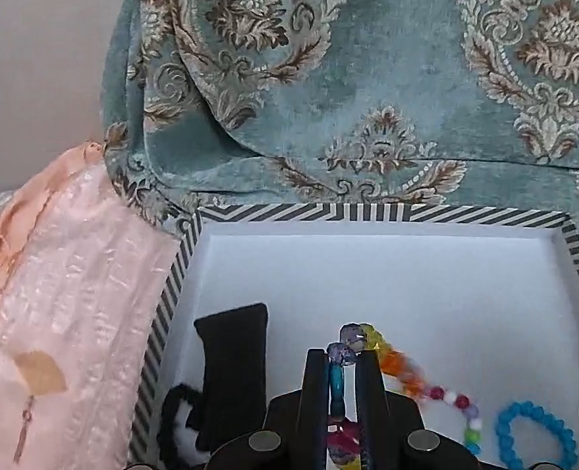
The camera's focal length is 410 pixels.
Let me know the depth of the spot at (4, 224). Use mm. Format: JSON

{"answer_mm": 428}

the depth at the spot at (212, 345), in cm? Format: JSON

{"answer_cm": 25.4}

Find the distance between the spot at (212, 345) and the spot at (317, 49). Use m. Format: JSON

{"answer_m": 0.266}

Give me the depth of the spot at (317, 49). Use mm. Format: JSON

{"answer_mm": 342}

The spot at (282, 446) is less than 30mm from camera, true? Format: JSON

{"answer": false}

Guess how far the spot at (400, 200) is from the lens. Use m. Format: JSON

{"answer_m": 0.363}

